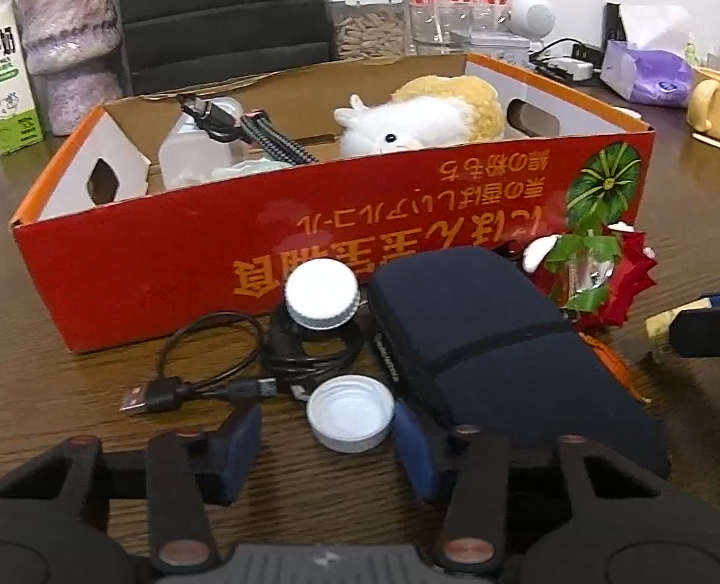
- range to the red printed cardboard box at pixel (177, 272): 192 mm
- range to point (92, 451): 84 mm
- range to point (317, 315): 192 mm
